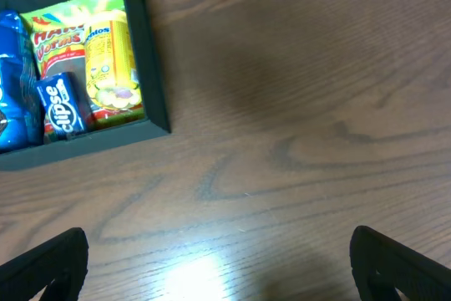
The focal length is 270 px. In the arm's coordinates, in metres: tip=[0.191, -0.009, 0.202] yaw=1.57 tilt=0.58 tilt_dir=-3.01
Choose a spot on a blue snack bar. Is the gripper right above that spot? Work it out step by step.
Blue snack bar: at (12, 72)
Going straight down, the gripper lands at: (231, 206)
Gap right in the picture ≈ -0.251 m
Gap up in the picture ≈ 0.149 m
Picture right, in the arm's axes = (cos(yaw), sin(yaw)) = (cos(1.57), sin(1.57)) = (0.001, 1.000)
Picture up, in the arm's axes = (-sin(yaw), cos(yaw)) = (-1.000, 0.001)
Move = gap right × picture right + gap up × picture up = -0.251 × (0.001, 1.000) + 0.149 × (-1.000, 0.001) = (-0.149, -0.251) m
Target = tip + move = (0.191, -0.009) + (-0.149, -0.251) = (0.042, -0.260) m
Distance to move = √((-0.149)² + (-0.251)²) = 0.292 m
Lined up (within 0.02 m)? 0.292 ≥ 0.02, so no
